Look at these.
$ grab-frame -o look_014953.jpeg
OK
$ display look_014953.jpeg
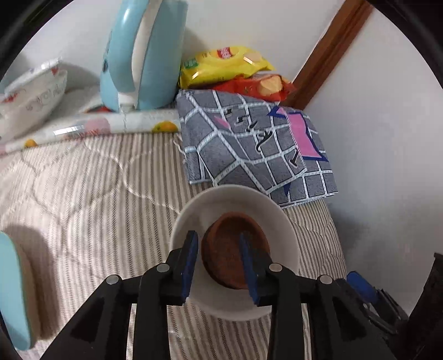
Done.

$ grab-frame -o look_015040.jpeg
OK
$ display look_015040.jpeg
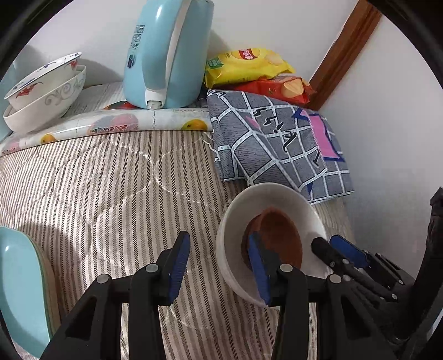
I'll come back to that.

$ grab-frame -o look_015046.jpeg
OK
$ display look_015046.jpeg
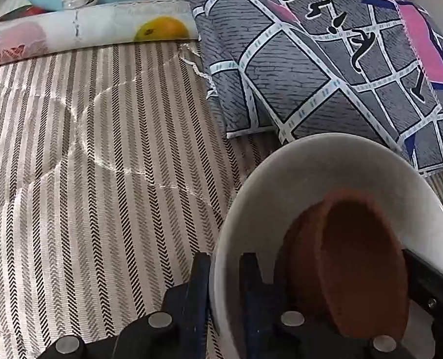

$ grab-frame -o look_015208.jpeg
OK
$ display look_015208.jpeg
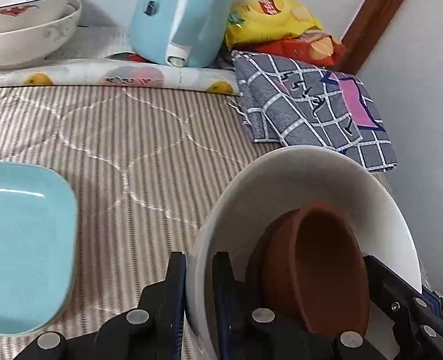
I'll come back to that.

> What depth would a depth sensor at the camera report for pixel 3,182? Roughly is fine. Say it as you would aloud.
Twenty centimetres
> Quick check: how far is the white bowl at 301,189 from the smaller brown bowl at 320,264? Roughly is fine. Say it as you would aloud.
Four centimetres
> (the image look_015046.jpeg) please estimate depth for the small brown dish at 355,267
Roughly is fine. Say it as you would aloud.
Twelve centimetres
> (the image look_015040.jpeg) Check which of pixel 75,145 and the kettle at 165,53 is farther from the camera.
Pixel 75,145
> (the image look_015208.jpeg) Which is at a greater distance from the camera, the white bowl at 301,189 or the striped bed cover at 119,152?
The striped bed cover
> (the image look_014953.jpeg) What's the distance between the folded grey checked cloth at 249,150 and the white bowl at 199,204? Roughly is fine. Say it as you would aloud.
Twelve centimetres
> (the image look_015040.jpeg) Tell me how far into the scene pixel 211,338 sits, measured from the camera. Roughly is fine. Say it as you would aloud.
Thirteen centimetres
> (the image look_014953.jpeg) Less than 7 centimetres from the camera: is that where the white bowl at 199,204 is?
No
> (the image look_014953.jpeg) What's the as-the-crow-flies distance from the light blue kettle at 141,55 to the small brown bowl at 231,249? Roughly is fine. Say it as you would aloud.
Twenty-six centimetres
